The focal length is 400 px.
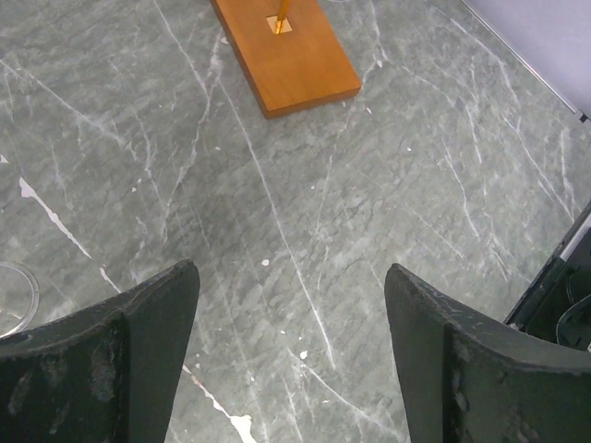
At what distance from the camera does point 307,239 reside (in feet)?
1.35

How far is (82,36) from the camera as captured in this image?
0.43 metres

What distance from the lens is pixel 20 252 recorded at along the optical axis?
35.3 centimetres

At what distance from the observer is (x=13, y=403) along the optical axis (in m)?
0.06

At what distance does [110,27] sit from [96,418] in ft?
1.55

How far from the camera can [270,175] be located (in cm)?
42.6

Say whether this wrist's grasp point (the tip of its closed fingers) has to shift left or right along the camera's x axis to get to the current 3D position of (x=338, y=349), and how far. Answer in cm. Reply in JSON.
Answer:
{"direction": "right", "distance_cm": 4.3}

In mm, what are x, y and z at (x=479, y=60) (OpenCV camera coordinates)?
(259, -227, 550)

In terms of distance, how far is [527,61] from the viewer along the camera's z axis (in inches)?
23.27

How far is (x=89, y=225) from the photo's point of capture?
372 millimetres

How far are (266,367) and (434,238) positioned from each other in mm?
230

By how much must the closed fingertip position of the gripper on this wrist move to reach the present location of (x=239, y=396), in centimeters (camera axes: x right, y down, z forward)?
(-4.8, 13.7, 20.3)

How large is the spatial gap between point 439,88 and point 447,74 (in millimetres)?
30

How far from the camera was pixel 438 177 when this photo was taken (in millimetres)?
471

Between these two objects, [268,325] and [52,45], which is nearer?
[268,325]

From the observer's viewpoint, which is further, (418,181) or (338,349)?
(418,181)

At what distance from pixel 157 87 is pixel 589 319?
1.759 feet

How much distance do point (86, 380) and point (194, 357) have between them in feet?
0.98

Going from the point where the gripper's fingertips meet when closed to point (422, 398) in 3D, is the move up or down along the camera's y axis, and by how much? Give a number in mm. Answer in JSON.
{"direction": "down", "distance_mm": 27}

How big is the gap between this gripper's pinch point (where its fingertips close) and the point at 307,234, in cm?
26.5

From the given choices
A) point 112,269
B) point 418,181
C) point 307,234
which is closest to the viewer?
point 112,269

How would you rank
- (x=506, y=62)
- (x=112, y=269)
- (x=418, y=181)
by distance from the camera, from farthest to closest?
(x=506, y=62), (x=418, y=181), (x=112, y=269)

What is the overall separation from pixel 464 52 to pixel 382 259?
1.105ft

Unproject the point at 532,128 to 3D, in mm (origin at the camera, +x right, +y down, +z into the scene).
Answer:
(323, -127, 531)

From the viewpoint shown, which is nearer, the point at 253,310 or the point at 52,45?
the point at 253,310

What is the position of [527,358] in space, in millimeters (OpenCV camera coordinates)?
(39, 23, 65)

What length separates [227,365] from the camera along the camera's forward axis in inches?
14.13
